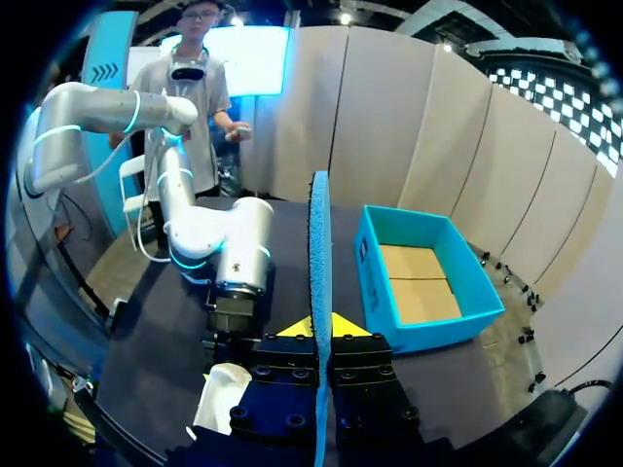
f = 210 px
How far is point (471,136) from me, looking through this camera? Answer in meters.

1.366 meters

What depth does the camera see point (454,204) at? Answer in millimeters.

1873 millimeters

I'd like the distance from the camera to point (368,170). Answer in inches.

65.5 inches

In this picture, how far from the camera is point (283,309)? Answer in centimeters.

44.2 centimeters

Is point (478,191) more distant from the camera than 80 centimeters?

yes

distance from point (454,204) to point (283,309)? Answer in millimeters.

2123 millimeters

